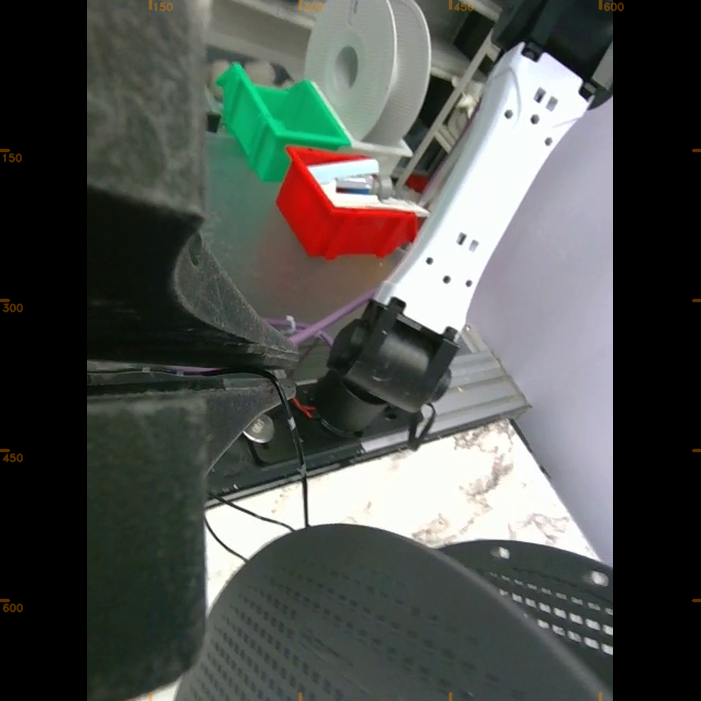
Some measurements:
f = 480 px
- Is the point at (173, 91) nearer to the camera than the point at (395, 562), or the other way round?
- The point at (173, 91) is in front.
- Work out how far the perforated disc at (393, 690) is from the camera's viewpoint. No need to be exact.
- Around 3 in.
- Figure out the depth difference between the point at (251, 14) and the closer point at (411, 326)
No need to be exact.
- 55 in, approximately.
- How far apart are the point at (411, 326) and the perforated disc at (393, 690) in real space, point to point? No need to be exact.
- 11 in
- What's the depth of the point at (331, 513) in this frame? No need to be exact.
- Somewhere near 16 in.
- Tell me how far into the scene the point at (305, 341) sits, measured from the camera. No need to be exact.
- Somewhere near 20 in.
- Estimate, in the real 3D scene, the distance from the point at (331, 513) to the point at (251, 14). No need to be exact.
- Just about 76 in.
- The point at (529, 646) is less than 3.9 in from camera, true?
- yes
